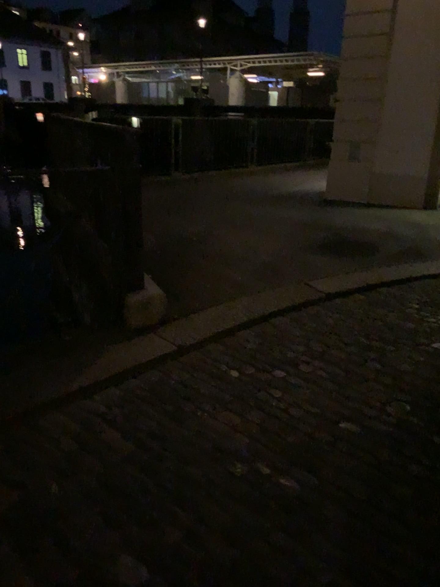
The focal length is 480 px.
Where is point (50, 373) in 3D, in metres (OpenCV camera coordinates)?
(-0.90, 0.46, 2.57)

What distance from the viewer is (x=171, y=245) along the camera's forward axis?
4.75m

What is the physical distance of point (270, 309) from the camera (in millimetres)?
3514

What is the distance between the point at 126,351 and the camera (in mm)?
2830

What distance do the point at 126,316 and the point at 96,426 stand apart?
3.19ft

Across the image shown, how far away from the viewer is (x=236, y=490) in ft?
5.94

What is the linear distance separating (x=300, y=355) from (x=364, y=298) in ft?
3.60

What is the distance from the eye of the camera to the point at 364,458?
1.98m

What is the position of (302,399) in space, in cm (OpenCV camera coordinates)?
(42, 56, 243)

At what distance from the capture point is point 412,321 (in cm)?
328

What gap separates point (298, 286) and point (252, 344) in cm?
105

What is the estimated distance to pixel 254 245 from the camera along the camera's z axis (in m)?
4.86

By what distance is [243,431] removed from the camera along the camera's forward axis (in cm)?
217

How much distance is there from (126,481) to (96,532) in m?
0.25

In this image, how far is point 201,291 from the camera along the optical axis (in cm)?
373

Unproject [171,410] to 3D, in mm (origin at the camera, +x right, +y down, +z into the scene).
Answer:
(-228, 597, 2344)

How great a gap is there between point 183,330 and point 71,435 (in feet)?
3.74
